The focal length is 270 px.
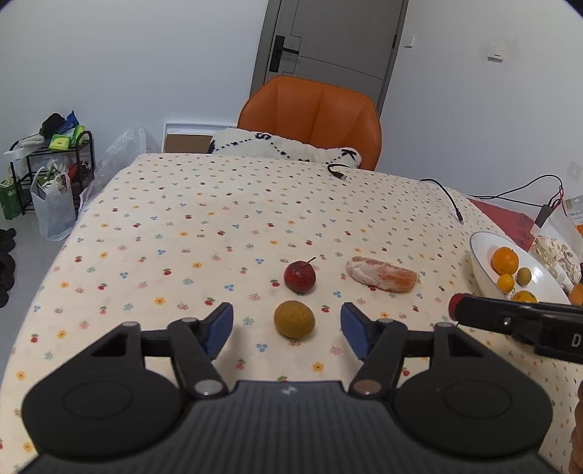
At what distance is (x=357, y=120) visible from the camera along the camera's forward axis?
31.95 inches

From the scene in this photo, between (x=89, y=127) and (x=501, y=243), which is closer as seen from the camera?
(x=501, y=243)

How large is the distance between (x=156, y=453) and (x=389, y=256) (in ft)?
0.923

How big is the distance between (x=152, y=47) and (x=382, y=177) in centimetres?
148.0

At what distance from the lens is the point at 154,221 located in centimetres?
25.2

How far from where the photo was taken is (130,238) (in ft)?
0.732

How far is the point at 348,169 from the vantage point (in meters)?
0.509

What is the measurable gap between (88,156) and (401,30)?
7.196 feet

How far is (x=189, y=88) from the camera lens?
1.306 m

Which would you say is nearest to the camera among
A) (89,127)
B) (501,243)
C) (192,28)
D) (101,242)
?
(101,242)

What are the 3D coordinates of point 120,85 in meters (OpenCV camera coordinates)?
(-0.983, -0.926, 1.157)

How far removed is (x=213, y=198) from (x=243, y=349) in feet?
0.665

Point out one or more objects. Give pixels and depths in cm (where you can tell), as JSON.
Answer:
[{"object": "white fuzzy cushion", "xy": [284, 148], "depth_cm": 79.3}, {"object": "floral-print tablecloth", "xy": [204, 233], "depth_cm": 25.2}, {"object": "thin stem", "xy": [311, 260]}, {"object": "small greenish-yellow fruit", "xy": [524, 275]}, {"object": "orange leather chair", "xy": [310, 117], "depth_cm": 85.8}, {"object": "dull yellow-brown round fruit", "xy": [294, 319], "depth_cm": 16.9}]

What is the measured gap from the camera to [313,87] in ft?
2.750

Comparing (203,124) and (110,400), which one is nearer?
(110,400)

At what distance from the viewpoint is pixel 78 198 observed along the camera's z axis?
123.4cm

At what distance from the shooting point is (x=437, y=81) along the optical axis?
3.603ft

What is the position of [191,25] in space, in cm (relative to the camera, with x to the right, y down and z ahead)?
(-54.1, -121.5, 107.4)
